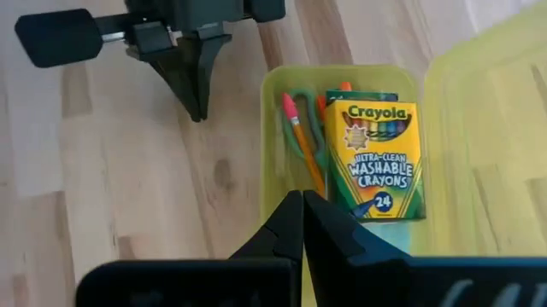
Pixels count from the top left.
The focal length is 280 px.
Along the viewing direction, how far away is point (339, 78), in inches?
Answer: 11.0in
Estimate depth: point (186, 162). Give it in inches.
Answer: 10.6in
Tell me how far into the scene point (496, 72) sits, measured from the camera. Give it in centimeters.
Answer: 28.3cm
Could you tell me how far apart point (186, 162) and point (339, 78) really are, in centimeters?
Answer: 17.3cm
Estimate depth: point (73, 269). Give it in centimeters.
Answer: 25.4cm
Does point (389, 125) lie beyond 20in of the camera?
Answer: nope
